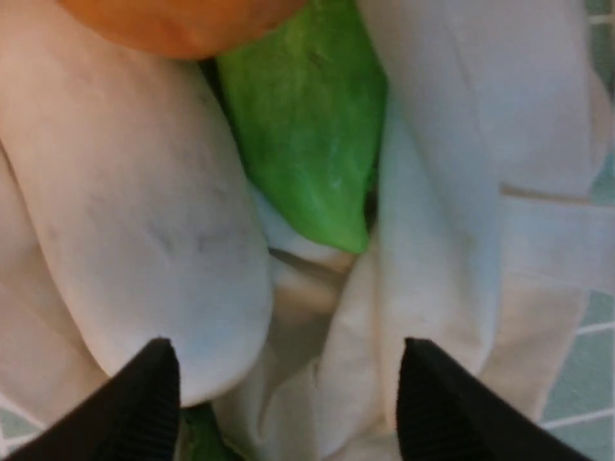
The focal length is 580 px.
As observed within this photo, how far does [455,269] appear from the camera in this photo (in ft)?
0.535

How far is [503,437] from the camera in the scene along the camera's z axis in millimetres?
81

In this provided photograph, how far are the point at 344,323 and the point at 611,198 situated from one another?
123 mm

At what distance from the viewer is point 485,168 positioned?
132 millimetres

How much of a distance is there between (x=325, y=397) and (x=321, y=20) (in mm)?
106

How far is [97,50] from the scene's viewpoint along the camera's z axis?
0.125 meters

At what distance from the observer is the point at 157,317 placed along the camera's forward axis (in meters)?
0.130

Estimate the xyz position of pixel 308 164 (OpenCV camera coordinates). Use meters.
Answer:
(0.000, -0.018, 0.155)

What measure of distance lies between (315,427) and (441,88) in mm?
104

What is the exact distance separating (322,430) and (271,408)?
1.9cm

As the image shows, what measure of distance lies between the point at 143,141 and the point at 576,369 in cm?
20.0

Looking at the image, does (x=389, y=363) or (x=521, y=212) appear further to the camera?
(x=389, y=363)

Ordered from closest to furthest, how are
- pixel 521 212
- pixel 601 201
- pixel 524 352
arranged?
pixel 521 212
pixel 524 352
pixel 601 201

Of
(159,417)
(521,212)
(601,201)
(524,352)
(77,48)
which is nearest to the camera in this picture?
(159,417)

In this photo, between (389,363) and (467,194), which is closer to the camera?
(467,194)

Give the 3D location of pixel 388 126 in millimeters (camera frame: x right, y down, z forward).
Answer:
(22, -28, 160)

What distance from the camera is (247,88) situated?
148 mm

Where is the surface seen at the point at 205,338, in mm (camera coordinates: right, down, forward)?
(-24, 25, 134)

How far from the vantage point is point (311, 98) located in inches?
5.71

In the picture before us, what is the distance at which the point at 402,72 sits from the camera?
12.5 centimetres

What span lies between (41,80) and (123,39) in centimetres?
2.5

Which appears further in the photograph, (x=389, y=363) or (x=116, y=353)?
(x=389, y=363)

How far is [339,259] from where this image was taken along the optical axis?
18.9 cm
